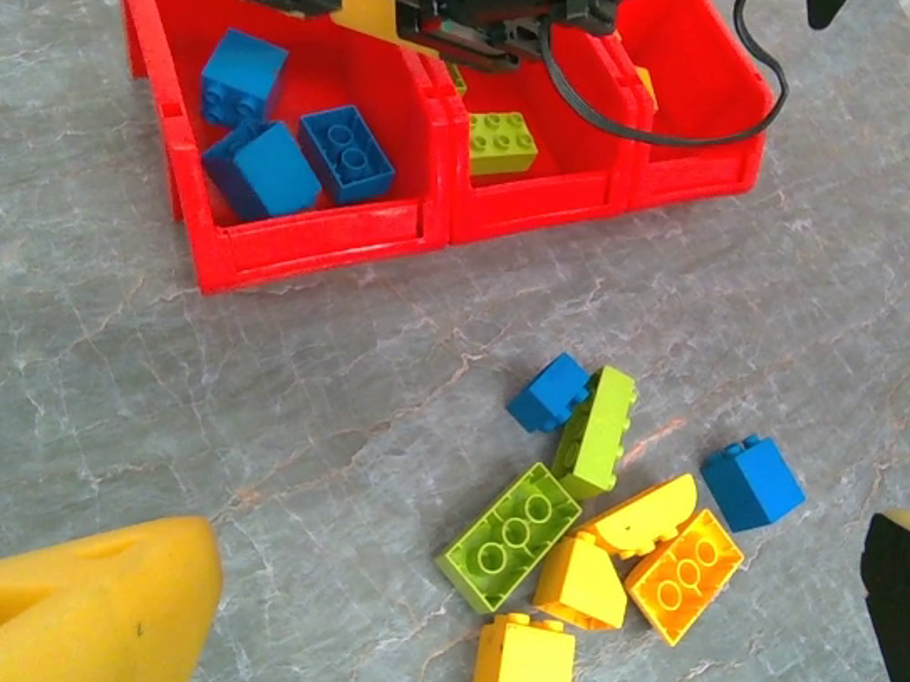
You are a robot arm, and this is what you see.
If I'm looking through this camera, how far away is the green lego at (501, 143)? (in inches)
15.5 inches
what sideways move puts the gripper in line with the green lego at (501, 143)? (in inches)
left by 0.9 inches
